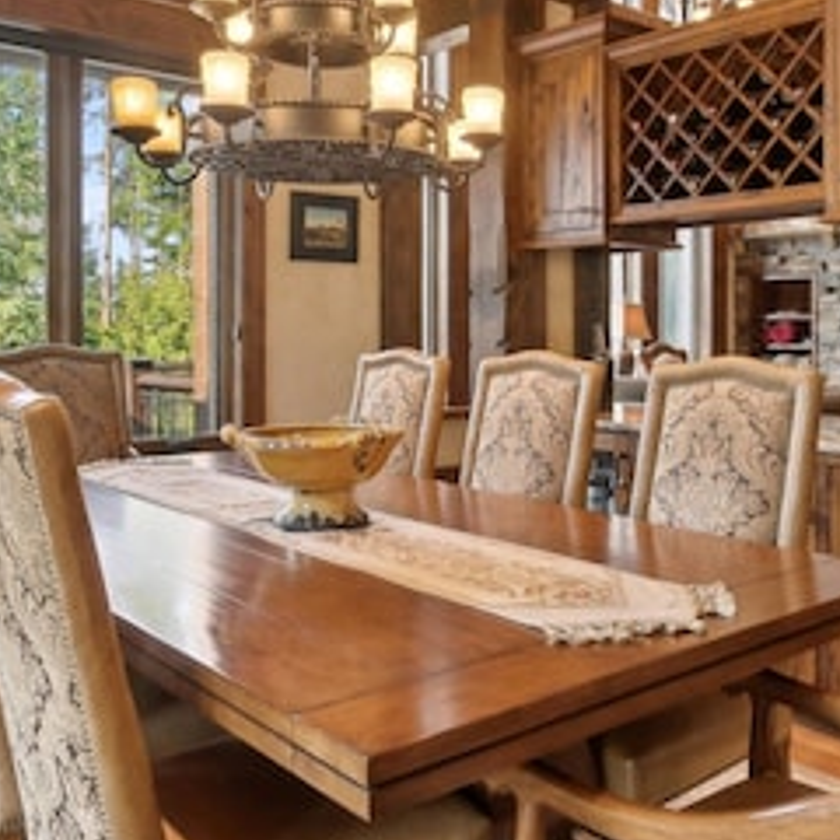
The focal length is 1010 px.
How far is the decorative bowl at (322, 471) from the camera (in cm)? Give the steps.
Endpoints: (222, 438), (400, 436)
Real size ≈ 37.3 cm
Size in pixels = √((400 - 222)² + (438 - 436)²) = 178 px
Depth = focal length × real size / size in pixels = 1010 × 37.3 / 178 = 211.6 cm
